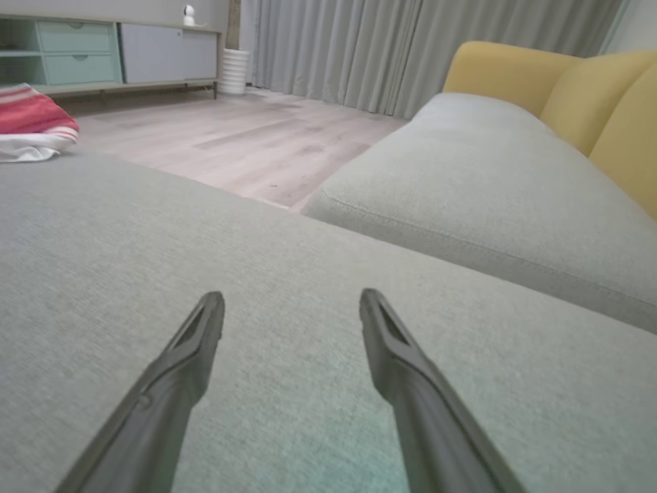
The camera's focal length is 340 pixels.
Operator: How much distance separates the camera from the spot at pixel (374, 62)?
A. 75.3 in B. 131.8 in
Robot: B. 131.8 in
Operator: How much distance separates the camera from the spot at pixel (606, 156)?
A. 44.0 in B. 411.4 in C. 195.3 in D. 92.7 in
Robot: A. 44.0 in
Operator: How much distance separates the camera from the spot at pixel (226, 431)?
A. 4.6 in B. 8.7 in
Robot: A. 4.6 in
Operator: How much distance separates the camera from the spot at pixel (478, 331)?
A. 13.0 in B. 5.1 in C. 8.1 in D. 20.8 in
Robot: C. 8.1 in
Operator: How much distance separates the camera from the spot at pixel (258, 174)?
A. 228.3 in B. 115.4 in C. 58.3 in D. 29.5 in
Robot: C. 58.3 in
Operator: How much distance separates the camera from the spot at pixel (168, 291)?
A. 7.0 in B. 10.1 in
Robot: A. 7.0 in
